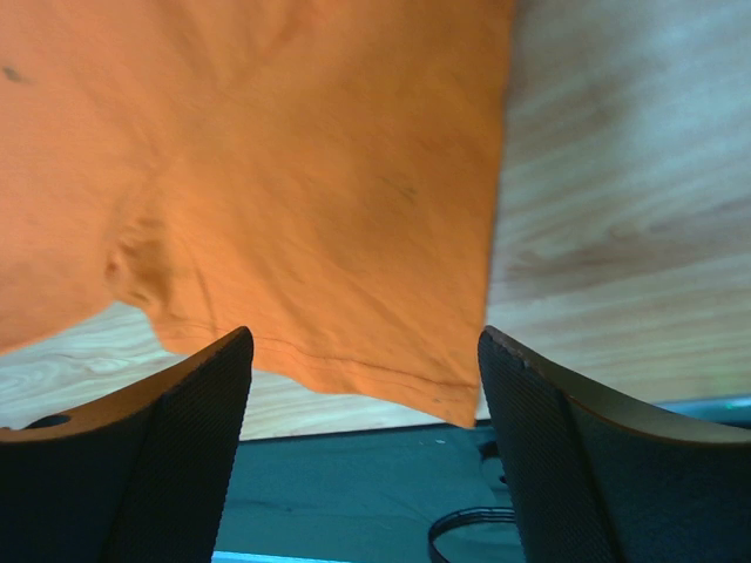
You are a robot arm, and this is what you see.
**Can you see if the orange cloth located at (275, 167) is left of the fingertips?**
Yes

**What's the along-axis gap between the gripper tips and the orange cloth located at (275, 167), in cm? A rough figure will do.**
Around 6 cm forward.

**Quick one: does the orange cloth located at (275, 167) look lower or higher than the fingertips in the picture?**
In the picture, the orange cloth located at (275, 167) appears higher than the fingertips.

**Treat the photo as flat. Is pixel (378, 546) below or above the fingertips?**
Pixel (378, 546) appears below the fingertips in the photo.

